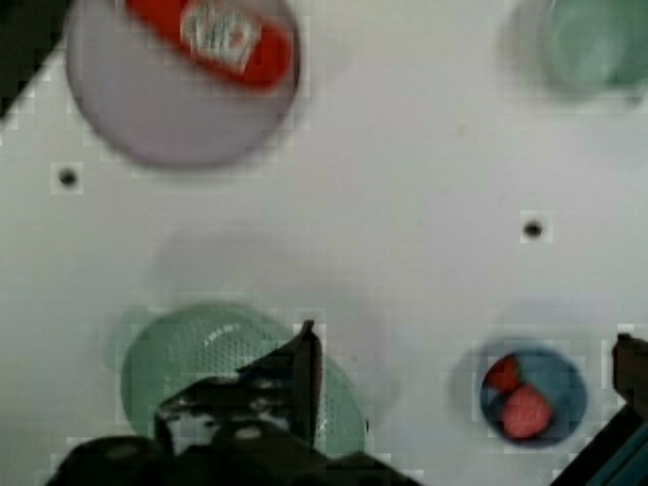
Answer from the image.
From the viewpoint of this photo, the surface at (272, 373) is 13.1 centimeters away.
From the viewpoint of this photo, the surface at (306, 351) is 14.3 centimeters away.
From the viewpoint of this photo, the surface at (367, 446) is 59.8 centimeters away.
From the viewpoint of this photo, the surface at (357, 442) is 58.6 centimeters away.
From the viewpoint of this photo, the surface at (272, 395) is 11.9 centimeters away.
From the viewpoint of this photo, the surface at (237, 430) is 10.4 centimeters away.
